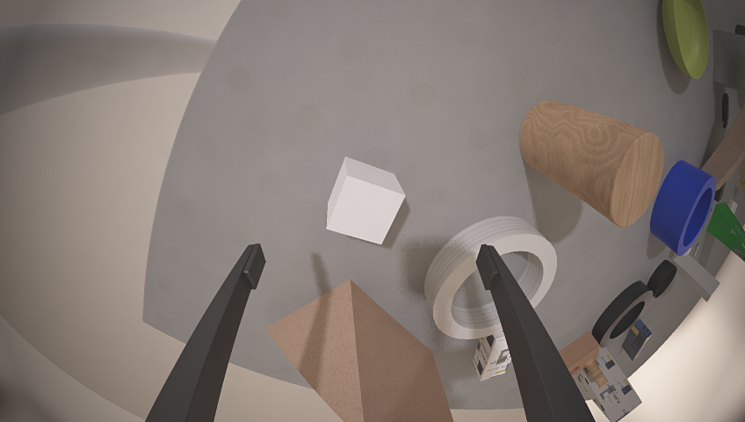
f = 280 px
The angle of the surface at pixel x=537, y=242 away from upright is 90°.
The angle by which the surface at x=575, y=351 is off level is 90°.
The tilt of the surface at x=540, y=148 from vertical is 0°.
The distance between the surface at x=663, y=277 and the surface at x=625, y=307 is 10.1cm.
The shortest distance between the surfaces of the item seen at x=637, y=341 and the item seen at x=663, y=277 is 9.6cm.
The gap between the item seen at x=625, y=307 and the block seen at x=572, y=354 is 0.7cm.
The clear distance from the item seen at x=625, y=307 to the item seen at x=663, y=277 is 0.9cm.
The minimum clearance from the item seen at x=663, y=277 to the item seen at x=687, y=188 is 8.3cm.
